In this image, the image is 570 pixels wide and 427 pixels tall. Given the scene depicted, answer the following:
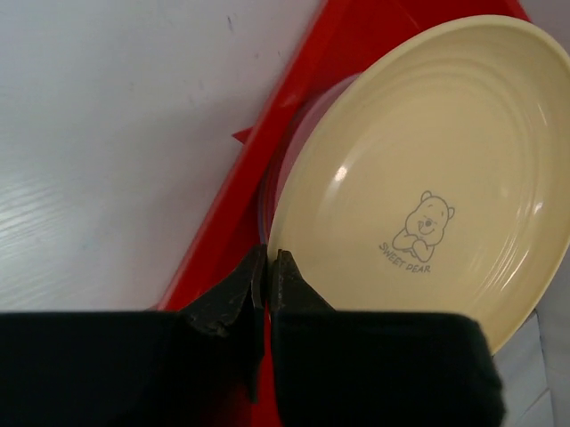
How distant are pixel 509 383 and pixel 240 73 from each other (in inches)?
20.64

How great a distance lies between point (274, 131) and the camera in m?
0.208

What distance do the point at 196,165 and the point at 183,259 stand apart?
68mm

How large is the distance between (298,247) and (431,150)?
3.27 inches

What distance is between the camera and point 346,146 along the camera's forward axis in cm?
15.6

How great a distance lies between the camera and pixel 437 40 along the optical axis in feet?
0.467

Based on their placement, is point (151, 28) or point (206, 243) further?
point (151, 28)

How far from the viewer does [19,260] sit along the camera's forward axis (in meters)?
0.207

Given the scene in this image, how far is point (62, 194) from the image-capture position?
21.5 centimetres

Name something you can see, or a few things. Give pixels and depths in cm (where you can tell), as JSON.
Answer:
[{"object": "yellow-orange plate", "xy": [427, 169], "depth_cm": 17.6}, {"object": "red plastic bin", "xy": [227, 222], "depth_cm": 20.4}, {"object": "pale pink plate", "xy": [304, 133]}]

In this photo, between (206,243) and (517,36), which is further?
(206,243)

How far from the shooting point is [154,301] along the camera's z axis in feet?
0.806

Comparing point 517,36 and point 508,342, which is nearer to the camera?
point 517,36

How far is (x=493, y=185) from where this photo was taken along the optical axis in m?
0.196

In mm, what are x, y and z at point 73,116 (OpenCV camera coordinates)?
(-131, -62, 214)

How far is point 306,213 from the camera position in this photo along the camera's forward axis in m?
0.155

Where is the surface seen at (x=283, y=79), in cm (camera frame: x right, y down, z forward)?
(-0.1, -8.3, 21.1)

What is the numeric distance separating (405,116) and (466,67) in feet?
0.115
